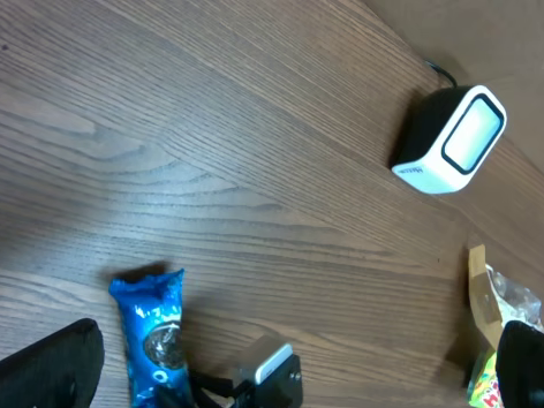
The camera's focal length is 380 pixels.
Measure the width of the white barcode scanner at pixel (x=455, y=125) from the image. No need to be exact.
11 cm
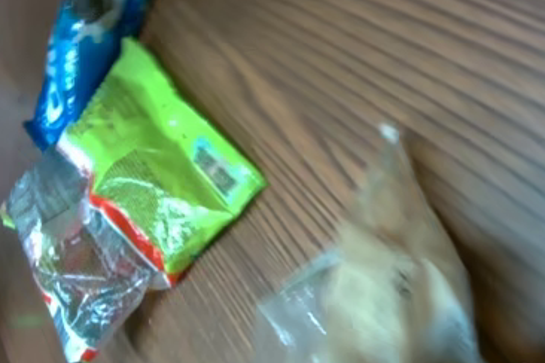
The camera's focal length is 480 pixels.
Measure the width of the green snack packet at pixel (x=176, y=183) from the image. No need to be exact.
8 cm
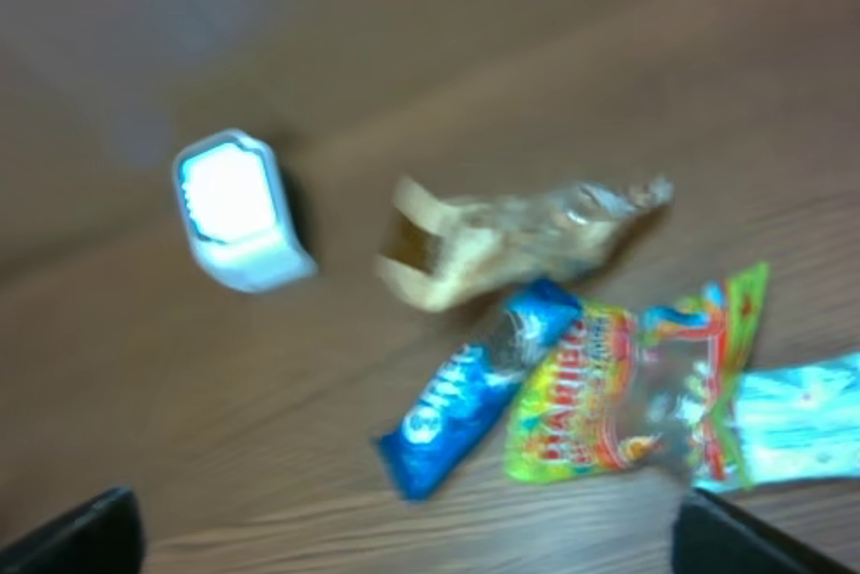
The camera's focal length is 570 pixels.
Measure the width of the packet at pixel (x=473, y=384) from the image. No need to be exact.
5 cm
